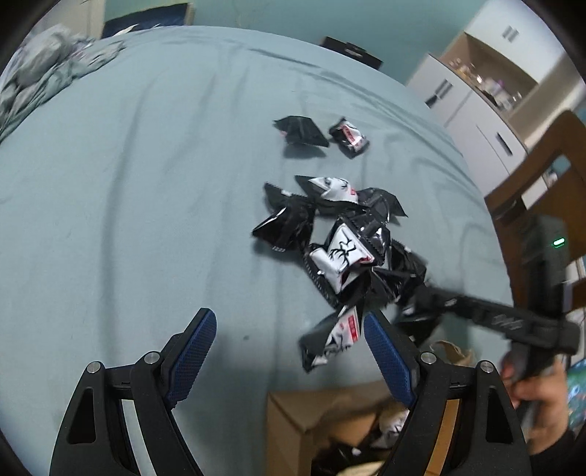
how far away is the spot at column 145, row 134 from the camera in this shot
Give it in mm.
Somewhere near 197 millimeters.

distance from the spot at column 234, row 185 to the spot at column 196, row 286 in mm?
Roughly 103 millimeters in a straight line.

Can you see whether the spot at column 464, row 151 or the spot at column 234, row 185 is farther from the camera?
The spot at column 464, row 151 is further.

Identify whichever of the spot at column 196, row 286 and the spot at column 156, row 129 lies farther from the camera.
It's the spot at column 156, row 129.

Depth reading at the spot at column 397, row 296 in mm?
Close to 179 millimeters.

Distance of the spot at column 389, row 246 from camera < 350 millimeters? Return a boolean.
true

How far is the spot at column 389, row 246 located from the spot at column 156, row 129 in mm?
293 millimeters or so.

